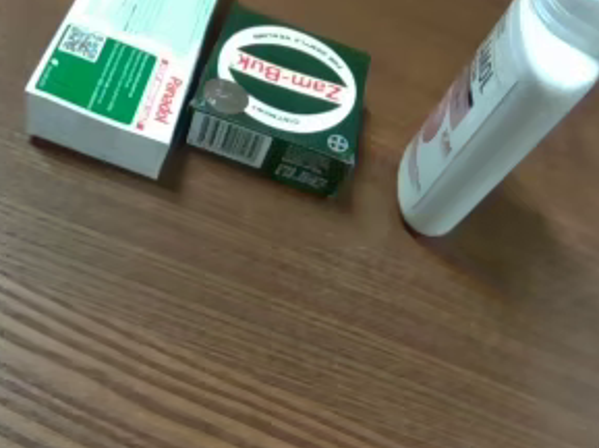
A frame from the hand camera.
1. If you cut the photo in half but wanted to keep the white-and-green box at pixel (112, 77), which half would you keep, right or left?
Left.
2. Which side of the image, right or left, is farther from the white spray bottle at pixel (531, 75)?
Left.
